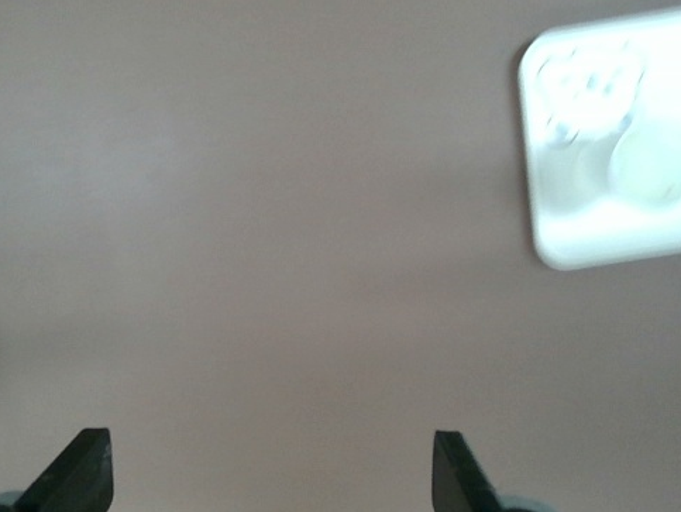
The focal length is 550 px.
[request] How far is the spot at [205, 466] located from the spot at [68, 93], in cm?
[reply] 40.3 cm
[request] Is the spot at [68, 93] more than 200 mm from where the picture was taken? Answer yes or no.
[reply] Yes
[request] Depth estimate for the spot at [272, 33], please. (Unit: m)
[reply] 0.509 m
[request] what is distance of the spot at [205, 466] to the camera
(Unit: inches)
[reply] 22.6 in
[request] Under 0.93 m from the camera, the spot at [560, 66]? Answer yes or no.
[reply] Yes
